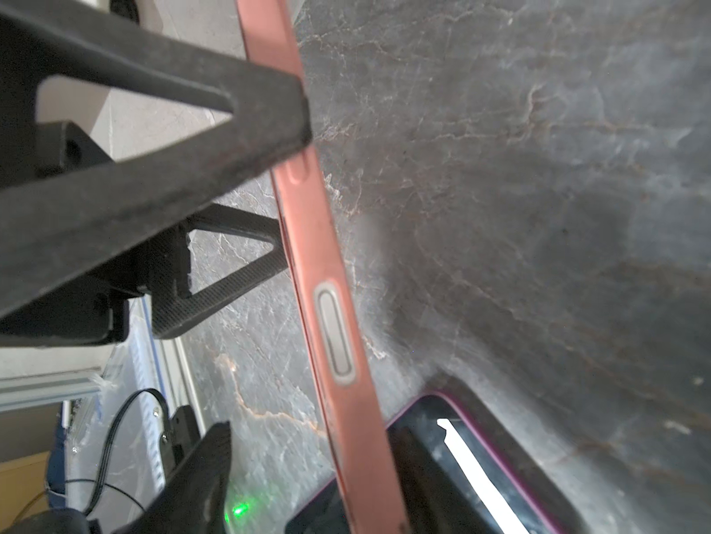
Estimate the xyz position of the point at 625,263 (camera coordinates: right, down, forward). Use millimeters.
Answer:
(91, -1, 118)

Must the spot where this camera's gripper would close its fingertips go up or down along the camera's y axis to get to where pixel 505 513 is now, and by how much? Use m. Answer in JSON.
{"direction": "down", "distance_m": 0.036}

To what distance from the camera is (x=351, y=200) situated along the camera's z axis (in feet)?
0.615

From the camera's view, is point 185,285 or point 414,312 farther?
point 414,312

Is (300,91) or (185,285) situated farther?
(185,285)

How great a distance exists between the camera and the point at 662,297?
11.2 centimetres

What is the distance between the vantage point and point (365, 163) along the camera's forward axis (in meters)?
0.183

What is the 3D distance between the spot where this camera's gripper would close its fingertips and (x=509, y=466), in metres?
0.084

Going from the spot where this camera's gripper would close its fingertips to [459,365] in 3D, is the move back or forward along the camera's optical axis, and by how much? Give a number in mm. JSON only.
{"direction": "forward", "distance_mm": 51}

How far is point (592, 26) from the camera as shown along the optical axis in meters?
0.130

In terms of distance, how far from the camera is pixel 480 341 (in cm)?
14.0

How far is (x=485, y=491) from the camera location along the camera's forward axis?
0.126 meters

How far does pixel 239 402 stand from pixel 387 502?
0.209m

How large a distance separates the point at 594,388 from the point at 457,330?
0.047 meters

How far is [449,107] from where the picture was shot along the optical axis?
15.8 cm

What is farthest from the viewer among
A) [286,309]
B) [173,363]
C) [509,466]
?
[173,363]

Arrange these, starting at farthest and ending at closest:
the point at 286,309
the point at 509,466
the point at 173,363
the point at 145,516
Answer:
the point at 173,363 → the point at 286,309 → the point at 509,466 → the point at 145,516

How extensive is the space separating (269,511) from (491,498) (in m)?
0.156

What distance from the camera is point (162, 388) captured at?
31.2 cm

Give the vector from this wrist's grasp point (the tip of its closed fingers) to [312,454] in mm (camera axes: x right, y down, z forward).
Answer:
(-12, 59, 92)

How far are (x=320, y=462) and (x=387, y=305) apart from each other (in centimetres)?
10.1

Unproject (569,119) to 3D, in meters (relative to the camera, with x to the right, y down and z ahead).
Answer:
(0.082, -0.053, 0.130)

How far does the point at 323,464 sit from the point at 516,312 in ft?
0.442

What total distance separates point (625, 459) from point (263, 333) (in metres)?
0.194

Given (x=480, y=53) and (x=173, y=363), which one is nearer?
(x=480, y=53)

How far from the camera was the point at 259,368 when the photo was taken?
22.2 centimetres

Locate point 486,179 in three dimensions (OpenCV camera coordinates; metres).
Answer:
(0.057, -0.037, 0.145)
